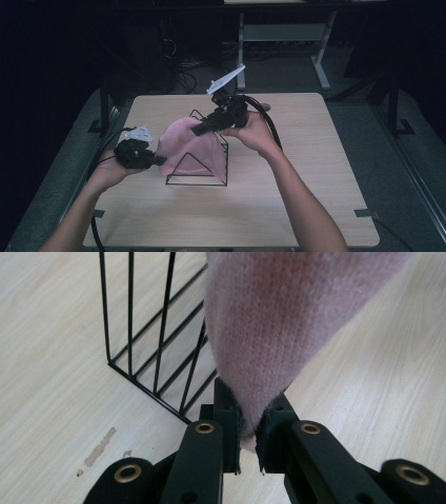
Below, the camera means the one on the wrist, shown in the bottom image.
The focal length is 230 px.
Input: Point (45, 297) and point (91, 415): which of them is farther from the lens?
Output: point (45, 297)
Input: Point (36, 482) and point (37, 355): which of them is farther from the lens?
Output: point (37, 355)
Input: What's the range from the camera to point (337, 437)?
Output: roughly 22.0 centimetres
